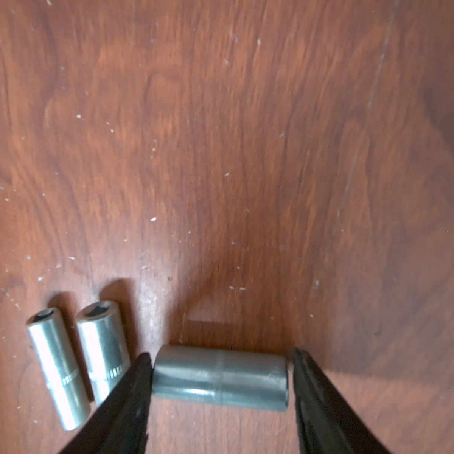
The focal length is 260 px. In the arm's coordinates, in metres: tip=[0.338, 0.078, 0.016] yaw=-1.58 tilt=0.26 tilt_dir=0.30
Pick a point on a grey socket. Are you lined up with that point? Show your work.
Grey socket: pixel (219, 377)
Going straight down, the gripper lands at: (229, 369)
Offset right in the picture: about -0.003 m
Offset up in the picture: about 0.003 m
Picture right, in the arm's axes = (cos(yaw), sin(yaw)) = (cos(-1.58), sin(-1.58)) = (-0.009, -1.000)
Picture up, in the arm's axes = (-sin(yaw), cos(yaw)) = (1.000, -0.009)
Move = offset right * picture right + offset up * picture up = -0.003 * (-0.009, -1.000) + 0.003 * (1.000, -0.009) = (0.003, 0.003) m
Target = tip + move = (0.338, 0.078) + (0.003, 0.003) = (0.341, 0.081) m
Distance to move = sqrt(0.003^2 + 0.003^2) = 0.004 m
Lined up (within 0.02 m)? 0.004 < 0.02, so yes
